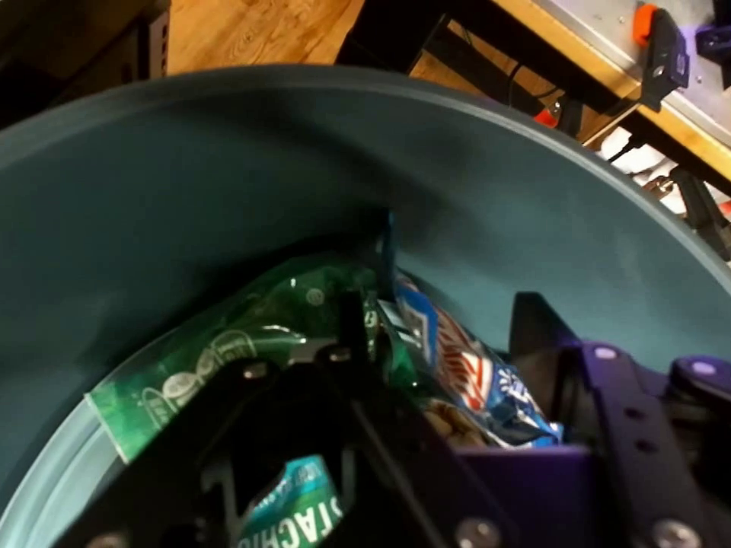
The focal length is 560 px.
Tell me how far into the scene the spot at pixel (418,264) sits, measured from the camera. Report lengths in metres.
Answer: Around 0.225 m.
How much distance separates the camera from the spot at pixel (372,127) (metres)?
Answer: Maybe 0.177 m.
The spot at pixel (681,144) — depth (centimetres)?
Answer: 50.2 cm or so.
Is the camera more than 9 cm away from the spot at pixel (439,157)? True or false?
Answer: True.
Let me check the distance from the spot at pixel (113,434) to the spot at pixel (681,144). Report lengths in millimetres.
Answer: About 510 mm, straight-line.
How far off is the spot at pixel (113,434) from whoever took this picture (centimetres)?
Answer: About 17.8 cm from the camera.
